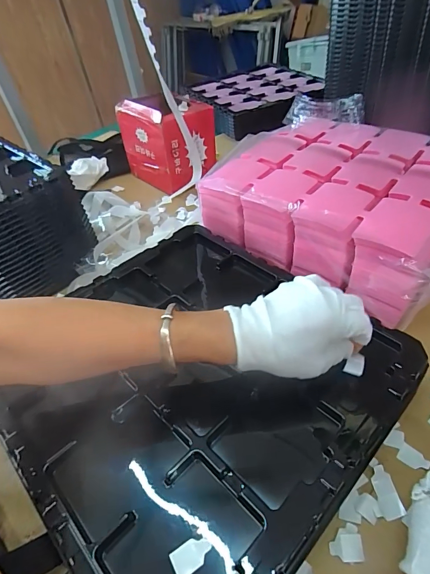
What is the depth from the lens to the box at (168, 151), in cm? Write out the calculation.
Edges: (122, 142), (215, 142)
Real size across the line of sight ≈ 19.5 cm
Size in pixels = 215 − 122 = 93 px
Focal length ≈ 360 px
Distance = focal length × real size ÷ size in pixels = 360 × 19.5 ÷ 93 = 75.5 cm
